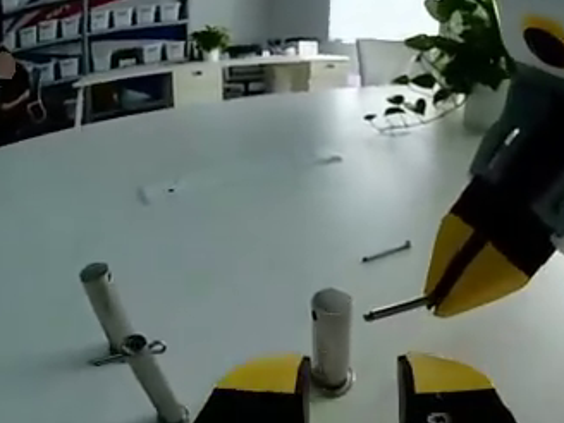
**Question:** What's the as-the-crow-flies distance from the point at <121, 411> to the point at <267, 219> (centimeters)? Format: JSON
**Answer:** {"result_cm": 24.4}

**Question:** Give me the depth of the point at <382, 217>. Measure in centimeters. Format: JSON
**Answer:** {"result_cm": 37.3}

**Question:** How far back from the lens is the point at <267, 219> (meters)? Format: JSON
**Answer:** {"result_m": 0.378}

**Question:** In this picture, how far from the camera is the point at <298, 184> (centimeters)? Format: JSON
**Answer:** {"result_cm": 45.8}

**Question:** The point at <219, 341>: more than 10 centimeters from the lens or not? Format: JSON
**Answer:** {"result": true}

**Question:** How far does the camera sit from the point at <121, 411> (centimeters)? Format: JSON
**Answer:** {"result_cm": 17.6}

